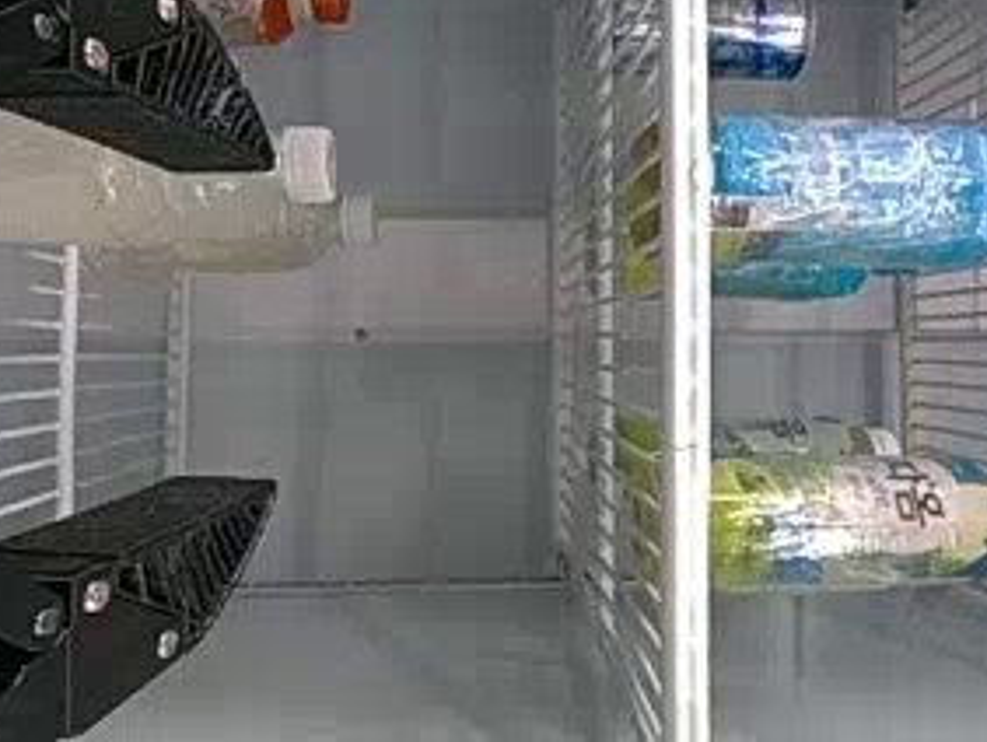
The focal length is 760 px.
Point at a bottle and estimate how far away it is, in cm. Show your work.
Pixel: (859, 523)
Endpoints: (887, 456), (887, 586)
Size in pixels = 586 - 456 = 130 px
Physical size ~ 5.3 cm
Distance = focal length * physical size / size in pixels = 760 * 5.3 / 130 = 31.0 cm
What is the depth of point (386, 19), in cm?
59.3
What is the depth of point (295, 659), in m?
0.428
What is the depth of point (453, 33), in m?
0.595
